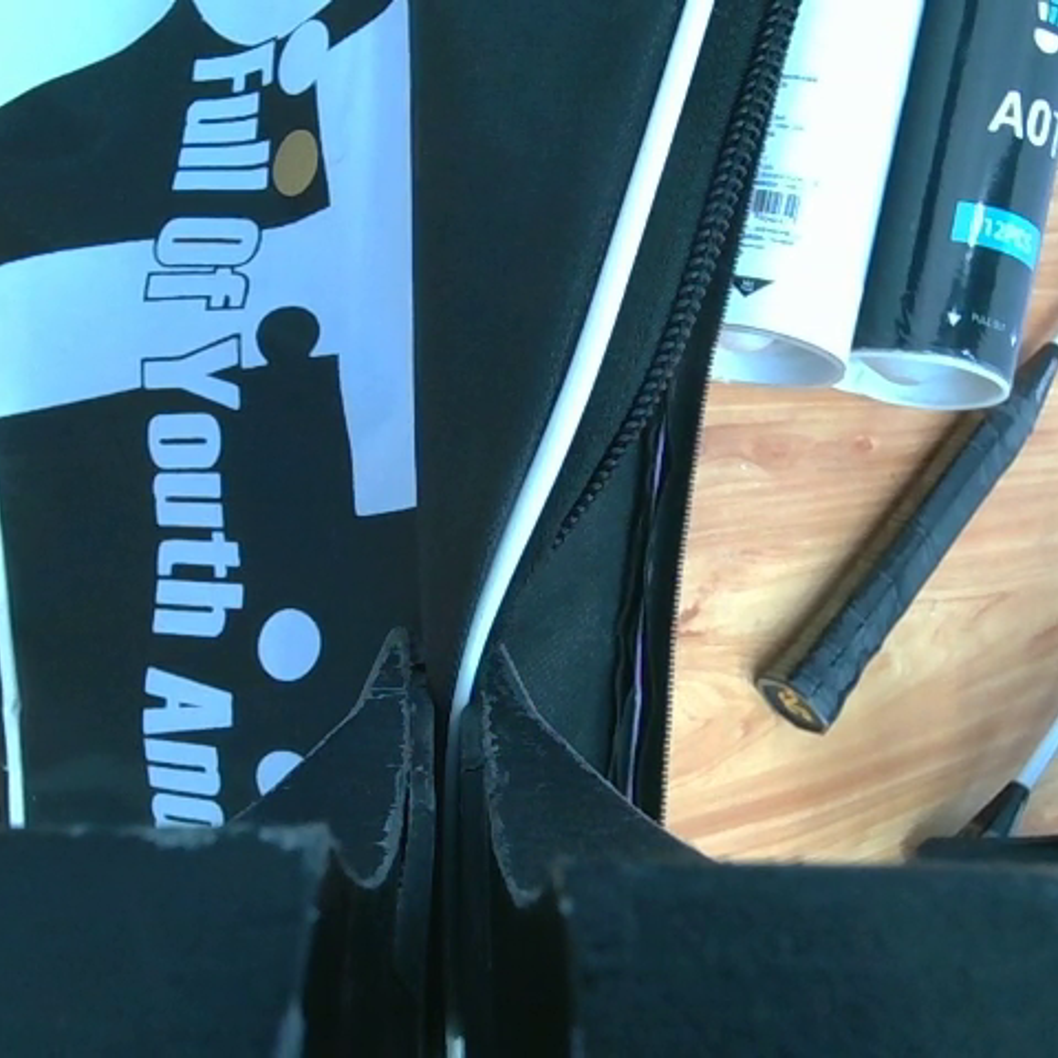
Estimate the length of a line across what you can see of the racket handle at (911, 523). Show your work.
Real size ≈ 2.6 cm
Edges: (891, 507), (946, 551)
Apparent size = √((946 − 891)² + (551 − 507)²) = 70 px
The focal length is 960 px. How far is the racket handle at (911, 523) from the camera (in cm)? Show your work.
Distance from the camera = focal length × real size / apparent size = 960 × 2.6 / 70 = 35.7 cm
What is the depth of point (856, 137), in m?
0.278
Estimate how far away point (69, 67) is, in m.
0.208
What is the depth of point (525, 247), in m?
0.122
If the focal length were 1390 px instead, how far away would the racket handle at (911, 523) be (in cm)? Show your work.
Distance from the camera = focal length × real size / apparent size = 1390 × 2.6 / 70 = 51.6 cm
